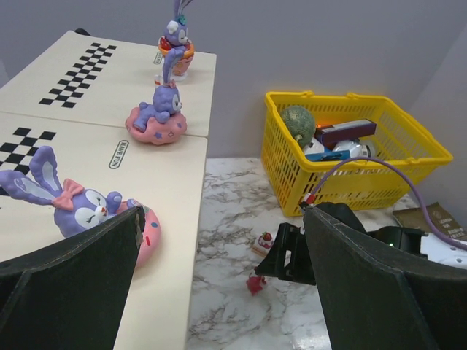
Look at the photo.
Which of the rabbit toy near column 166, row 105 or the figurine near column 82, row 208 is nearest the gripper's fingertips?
The figurine.
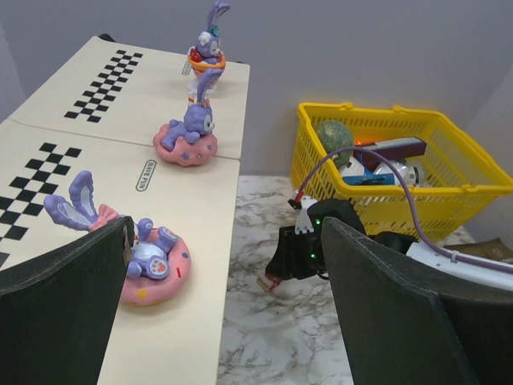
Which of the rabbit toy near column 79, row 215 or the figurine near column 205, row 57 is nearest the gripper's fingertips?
The rabbit toy.
